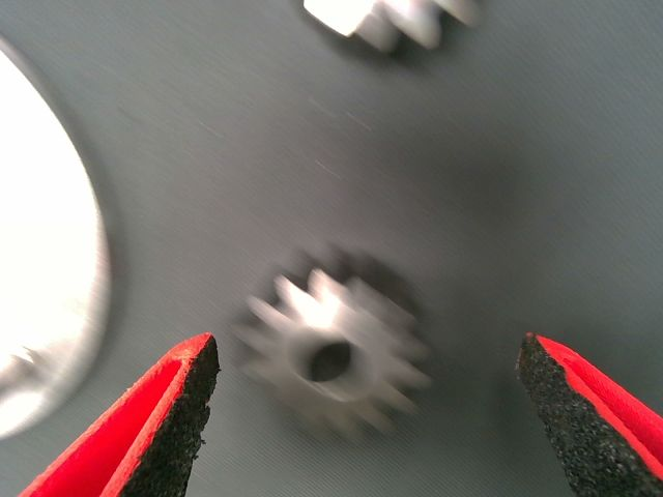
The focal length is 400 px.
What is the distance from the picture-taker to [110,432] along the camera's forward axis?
6.3cm

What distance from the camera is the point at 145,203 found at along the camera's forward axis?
0.11 m

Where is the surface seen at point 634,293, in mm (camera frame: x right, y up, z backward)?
(84, -10, -110)

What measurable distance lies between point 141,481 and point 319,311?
6.2 cm

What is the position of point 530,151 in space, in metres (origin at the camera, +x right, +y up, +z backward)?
(0.050, 0.026, -0.100)

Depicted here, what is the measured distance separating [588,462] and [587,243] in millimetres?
59

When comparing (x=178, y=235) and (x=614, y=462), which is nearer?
(x=614, y=462)

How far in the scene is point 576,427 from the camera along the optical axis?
0.240 feet

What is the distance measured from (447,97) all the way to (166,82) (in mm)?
70

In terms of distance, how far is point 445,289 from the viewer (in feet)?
0.36

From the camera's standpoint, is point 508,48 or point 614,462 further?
point 508,48

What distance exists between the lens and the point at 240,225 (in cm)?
10.9

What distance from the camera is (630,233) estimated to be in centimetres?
10.5

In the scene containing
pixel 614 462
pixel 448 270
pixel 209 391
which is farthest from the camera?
pixel 448 270

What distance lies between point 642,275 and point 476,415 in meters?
0.06

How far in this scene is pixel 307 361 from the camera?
117mm

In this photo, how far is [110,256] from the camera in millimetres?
110

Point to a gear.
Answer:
(334, 355)
